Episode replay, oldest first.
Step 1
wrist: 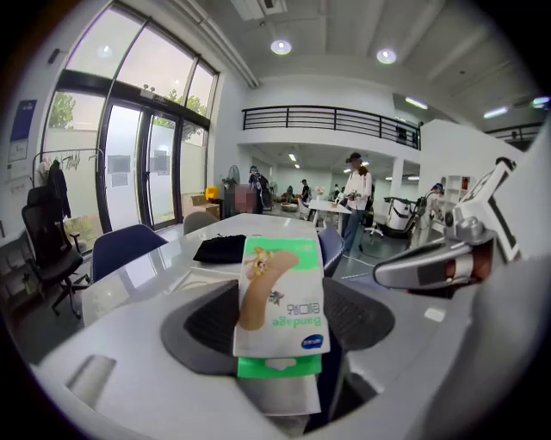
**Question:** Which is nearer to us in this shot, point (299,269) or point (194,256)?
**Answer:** point (299,269)

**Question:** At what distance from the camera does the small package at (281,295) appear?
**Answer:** 0.09 metres

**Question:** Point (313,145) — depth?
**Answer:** 3.41 metres

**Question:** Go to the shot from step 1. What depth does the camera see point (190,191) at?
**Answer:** 2.78 metres

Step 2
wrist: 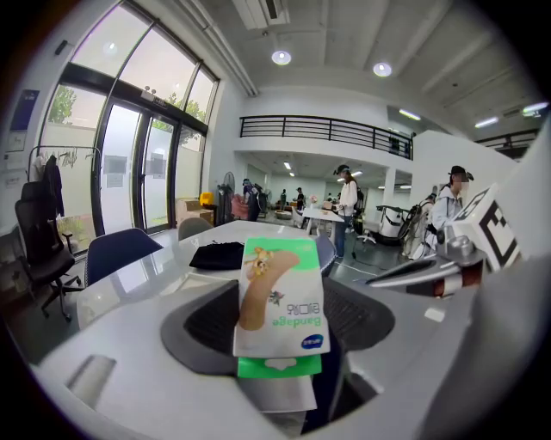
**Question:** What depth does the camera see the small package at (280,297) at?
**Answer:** 0.09 metres

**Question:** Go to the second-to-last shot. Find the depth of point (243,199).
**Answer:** 3.48 metres

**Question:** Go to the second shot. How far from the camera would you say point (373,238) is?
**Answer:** 3.20 metres

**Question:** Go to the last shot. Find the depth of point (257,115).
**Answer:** 3.62 metres

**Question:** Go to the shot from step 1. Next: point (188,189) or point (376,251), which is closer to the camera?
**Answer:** point (376,251)

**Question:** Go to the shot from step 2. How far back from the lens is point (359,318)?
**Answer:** 0.05 metres

